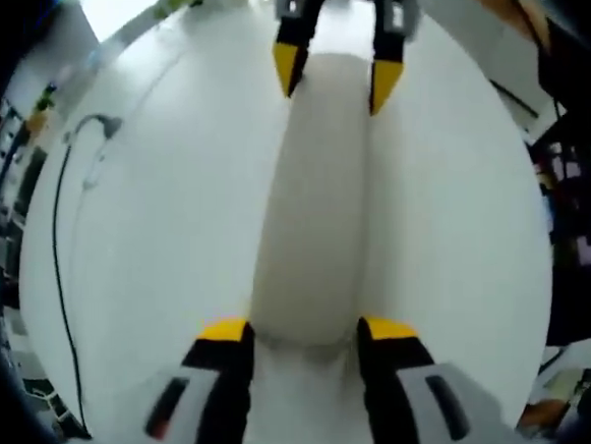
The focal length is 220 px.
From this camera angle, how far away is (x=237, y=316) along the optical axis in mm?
124

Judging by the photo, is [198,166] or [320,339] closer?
[320,339]

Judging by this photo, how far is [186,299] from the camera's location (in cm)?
12.9

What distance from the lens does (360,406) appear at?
0.315ft

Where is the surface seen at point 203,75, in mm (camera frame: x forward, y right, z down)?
(213, -124, -192)

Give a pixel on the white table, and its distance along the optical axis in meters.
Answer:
(160, 239), 0.145 meters

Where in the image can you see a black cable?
[58, 290]

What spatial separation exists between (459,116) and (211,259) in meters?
0.279

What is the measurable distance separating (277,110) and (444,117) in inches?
6.70

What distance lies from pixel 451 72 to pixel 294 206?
32.6cm

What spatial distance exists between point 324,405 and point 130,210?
226 millimetres

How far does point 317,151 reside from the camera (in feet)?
0.379

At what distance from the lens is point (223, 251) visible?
0.138m

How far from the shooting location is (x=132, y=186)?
16.6cm

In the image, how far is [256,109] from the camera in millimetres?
177

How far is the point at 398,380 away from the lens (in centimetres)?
4.9

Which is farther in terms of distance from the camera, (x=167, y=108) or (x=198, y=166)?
(x=167, y=108)

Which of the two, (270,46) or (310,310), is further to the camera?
(270,46)

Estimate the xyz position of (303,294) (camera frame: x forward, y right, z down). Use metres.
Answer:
(0.097, 0.004, 0.034)
